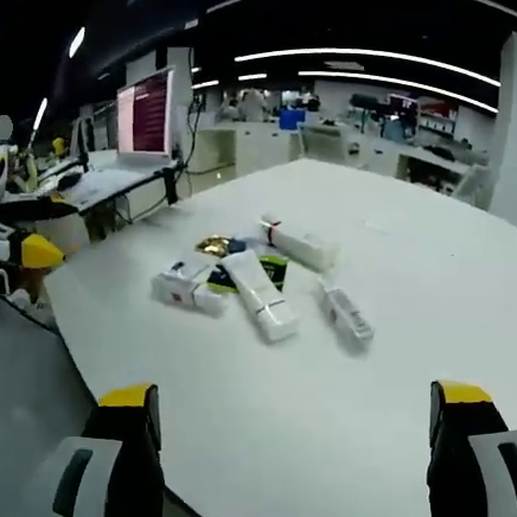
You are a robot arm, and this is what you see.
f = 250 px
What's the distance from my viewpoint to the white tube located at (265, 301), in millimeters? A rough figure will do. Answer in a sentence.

The white tube located at (265, 301) lies at roughly 309 millimeters from the camera.

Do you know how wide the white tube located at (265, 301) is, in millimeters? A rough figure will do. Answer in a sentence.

The real width of the white tube located at (265, 301) is roughly 45 millimeters.

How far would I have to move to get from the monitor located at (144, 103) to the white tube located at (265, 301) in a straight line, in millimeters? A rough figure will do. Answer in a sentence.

Between the monitor located at (144, 103) and the white tube located at (265, 301), the distance is 609 millimeters.

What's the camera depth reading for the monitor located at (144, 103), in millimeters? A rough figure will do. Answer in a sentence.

In camera coordinates, the monitor located at (144, 103) has a depth of 450 millimeters.

